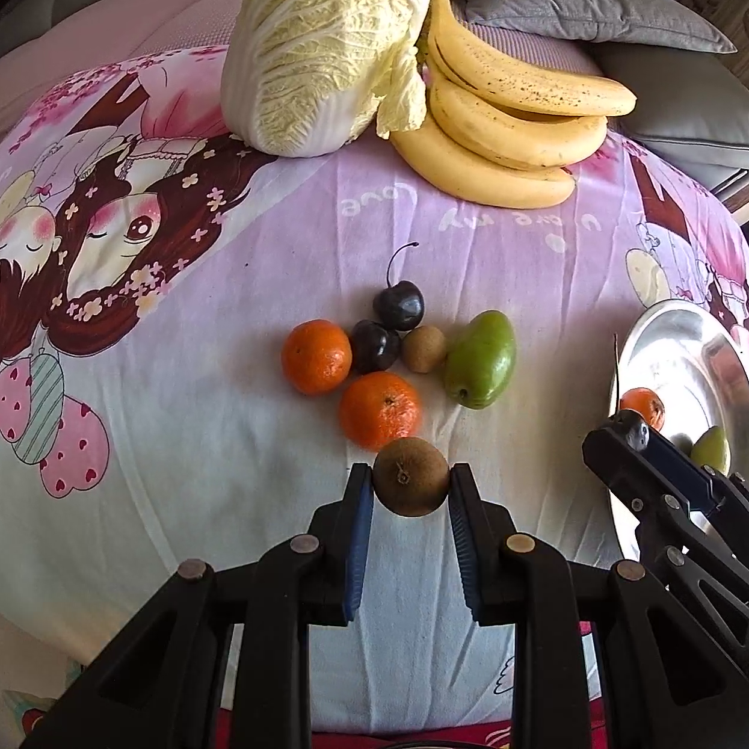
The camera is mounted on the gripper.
Between the brown fruit at (409, 473) and the green mango at (480, 364), how far is it? A rough figure will do.
Around 9 cm.
Camera-to-green mango at (480, 364) range? A rough figure will do.
Around 19 cm.
Determine the physical width of the green mango at (480, 364). A rough figure will do.
Around 4 cm.
